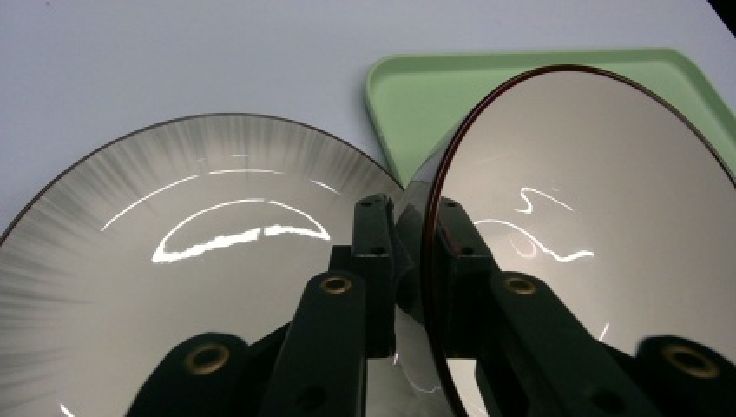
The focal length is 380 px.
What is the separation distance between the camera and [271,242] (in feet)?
0.616

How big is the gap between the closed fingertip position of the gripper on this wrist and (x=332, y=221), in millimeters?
91

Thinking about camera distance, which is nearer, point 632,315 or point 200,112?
point 632,315

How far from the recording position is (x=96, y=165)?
0.508ft

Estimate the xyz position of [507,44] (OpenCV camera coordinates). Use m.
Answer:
(0.122, -0.141, 0.324)

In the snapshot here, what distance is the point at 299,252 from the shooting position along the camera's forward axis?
19.1cm

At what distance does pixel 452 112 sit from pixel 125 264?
218 mm

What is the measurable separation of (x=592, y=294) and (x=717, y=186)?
0.210ft

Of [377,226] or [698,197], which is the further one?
[698,197]

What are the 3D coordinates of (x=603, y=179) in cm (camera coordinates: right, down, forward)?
(10.5, -1.2, 16.5)

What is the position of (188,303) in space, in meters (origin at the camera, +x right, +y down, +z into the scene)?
(-0.080, 0.043, 0.168)

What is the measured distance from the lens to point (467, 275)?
7.8 cm

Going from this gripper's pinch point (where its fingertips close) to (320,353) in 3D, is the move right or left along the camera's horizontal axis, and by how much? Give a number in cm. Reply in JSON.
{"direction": "left", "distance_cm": 1.8}

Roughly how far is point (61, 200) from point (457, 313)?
0.157 metres

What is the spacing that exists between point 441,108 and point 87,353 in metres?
0.240

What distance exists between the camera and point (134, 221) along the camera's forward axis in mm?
168

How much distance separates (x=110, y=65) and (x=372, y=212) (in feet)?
0.625

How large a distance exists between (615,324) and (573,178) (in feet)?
0.221

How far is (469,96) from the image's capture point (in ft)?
0.922

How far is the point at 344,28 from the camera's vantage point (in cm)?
26.9

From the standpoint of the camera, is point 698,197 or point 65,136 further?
point 65,136

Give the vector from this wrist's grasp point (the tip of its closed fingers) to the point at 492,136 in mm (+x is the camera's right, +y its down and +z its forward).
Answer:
(37, -34, 31)

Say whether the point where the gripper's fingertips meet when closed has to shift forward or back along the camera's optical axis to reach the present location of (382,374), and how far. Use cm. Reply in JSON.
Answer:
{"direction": "forward", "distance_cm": 6.2}

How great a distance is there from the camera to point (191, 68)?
21.8 cm

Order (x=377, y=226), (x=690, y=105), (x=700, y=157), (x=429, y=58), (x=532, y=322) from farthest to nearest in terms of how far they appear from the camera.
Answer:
1. (x=690, y=105)
2. (x=429, y=58)
3. (x=700, y=157)
4. (x=377, y=226)
5. (x=532, y=322)

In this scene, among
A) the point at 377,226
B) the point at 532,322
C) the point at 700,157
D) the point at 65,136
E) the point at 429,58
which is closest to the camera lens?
the point at 532,322

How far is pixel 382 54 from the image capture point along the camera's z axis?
271 millimetres
